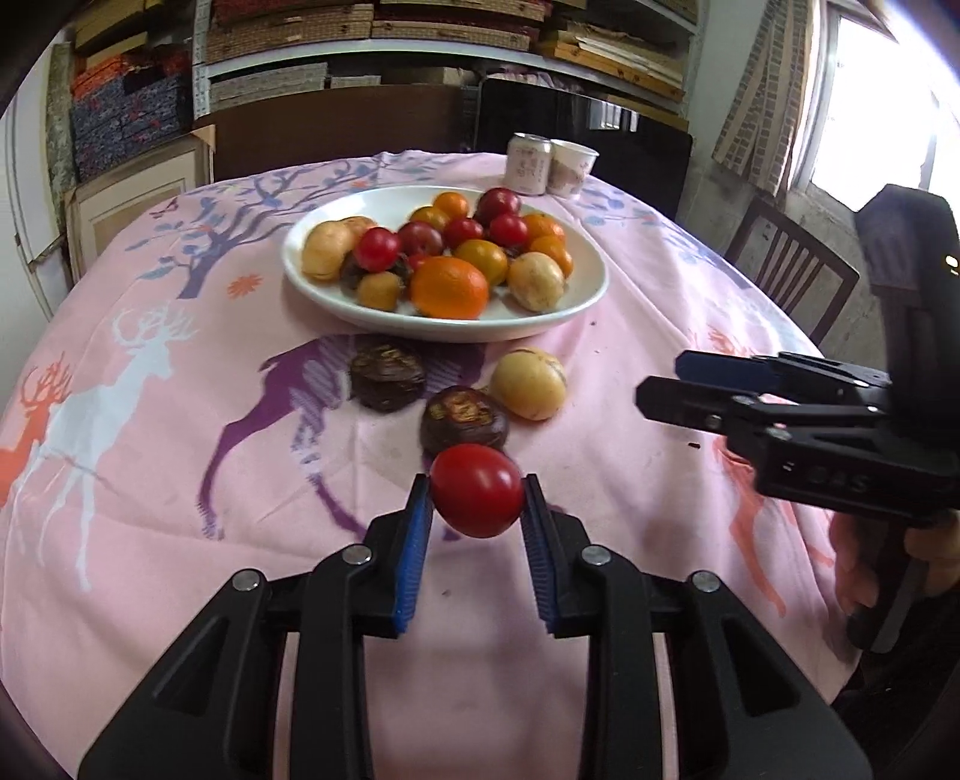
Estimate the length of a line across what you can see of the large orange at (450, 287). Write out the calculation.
Actual size ≈ 4.7 cm
Edge pixels: (409, 284), (488, 291)
Size in the image = √((488 - 409)² + (291 - 284)²) = 79 px
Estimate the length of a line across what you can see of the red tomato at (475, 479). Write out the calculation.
Actual size ≈ 3.1 cm
Edge pixels: (474, 444), (479, 538)
Size in the image = √((479 - 474)² + (538 - 444)²) = 94 px
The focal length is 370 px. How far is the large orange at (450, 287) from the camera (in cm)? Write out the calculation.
Depth = focal length · actual size / size in the image = 370 · 4.7 / 79 = 22.0 cm
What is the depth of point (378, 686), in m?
0.102
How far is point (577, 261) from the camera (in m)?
0.299
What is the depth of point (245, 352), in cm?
20.7
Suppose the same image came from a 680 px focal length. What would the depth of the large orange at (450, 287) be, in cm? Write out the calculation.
Depth = focal length · actual size / size in the image = 680 · 4.7 / 79 = 40.5 cm
